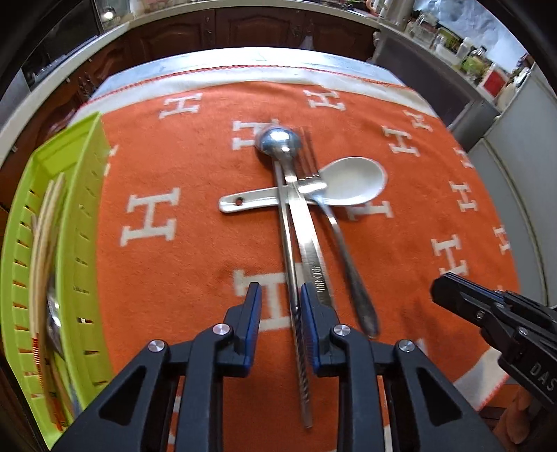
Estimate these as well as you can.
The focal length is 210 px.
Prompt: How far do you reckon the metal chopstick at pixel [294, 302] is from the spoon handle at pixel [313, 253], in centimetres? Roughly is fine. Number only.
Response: 3

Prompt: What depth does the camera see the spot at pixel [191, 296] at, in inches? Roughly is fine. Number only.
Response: 5

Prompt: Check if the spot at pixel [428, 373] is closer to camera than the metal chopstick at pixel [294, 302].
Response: yes

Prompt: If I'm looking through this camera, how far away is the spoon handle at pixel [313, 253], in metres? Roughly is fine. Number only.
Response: 0.14

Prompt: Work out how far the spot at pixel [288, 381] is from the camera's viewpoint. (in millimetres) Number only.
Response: 110

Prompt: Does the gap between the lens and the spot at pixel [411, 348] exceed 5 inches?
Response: no

